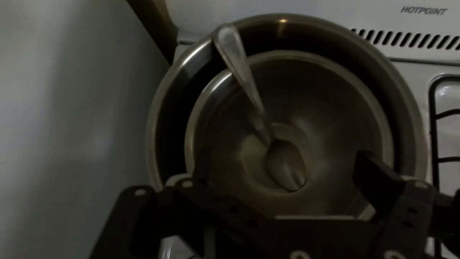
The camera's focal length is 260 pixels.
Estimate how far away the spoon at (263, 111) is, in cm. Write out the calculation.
Actual span ≈ 18.8 cm
Edge pixels: (226, 23), (296, 190)
Apparent span = √((296 - 226)² + (190 - 23)²) = 181 px
Distance from the camera = focal length · actual span / apparent span = 260 · 18.8 / 181 = 27.0 cm
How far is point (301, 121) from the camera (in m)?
0.285
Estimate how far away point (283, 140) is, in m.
0.291
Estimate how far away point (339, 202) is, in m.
0.259
